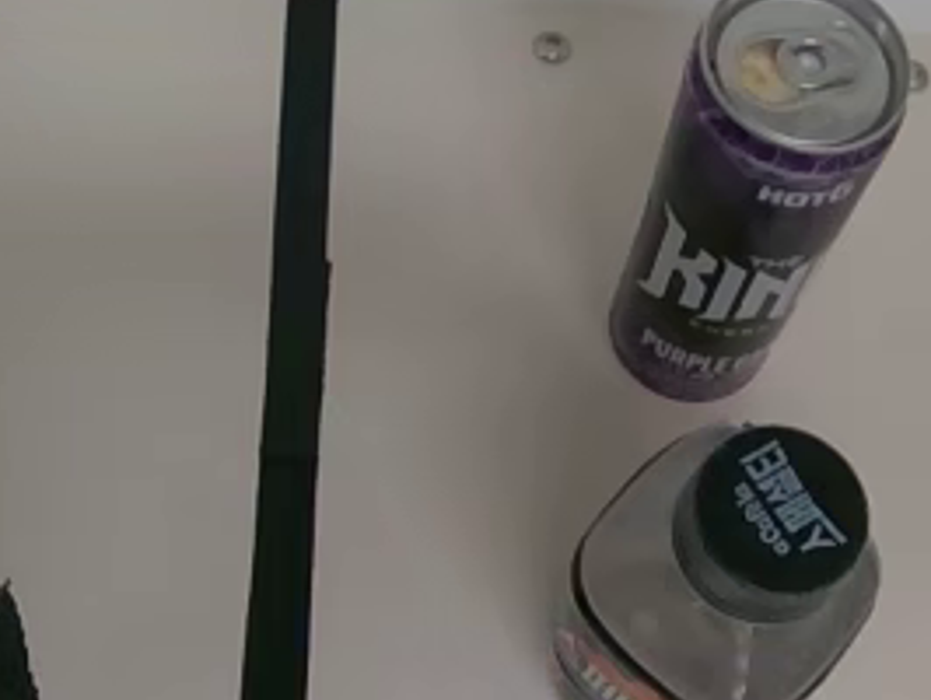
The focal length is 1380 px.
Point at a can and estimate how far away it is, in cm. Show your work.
Location: (799, 71)
Edge pixels: (667, 144), (839, 230)
Size in pixels = √((839 - 667)² + (230 - 144)²) = 192 px
Physical size ≈ 5.1 cm
Depth = focal length × physical size / size in pixels = 1380 × 5.1 / 192 = 36.7 cm
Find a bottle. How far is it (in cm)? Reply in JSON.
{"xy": [729, 572], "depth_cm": 28.4}
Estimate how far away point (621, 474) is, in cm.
46.4
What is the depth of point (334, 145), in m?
0.49
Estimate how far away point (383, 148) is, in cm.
48.9
